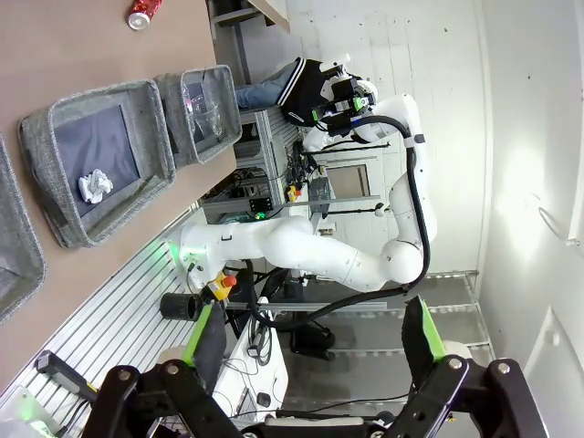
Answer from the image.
The spot at pixel x=252, y=207 appears at a camera distance of 2.28 metres.
The spot at pixel x=577, y=173 is at a depth of 1.54 metres.
Along the camera's viewing axis, the spot at pixel x=432, y=253 is 3.89 metres out.
The actual distance between the spot at pixel x=252, y=207 and the spot at pixel x=434, y=54 is close to 2.39 metres.
From the viewpoint of this photo, the spot at pixel x=351, y=162 is 2.77 metres away.
The spot at pixel x=387, y=24 is at a depth of 2.75 metres.
Looking through the camera, the spot at pixel x=318, y=213 is about 2.63 metres away.
The spot at pixel x=434, y=54 has a depth from the camera of 2.81 metres.
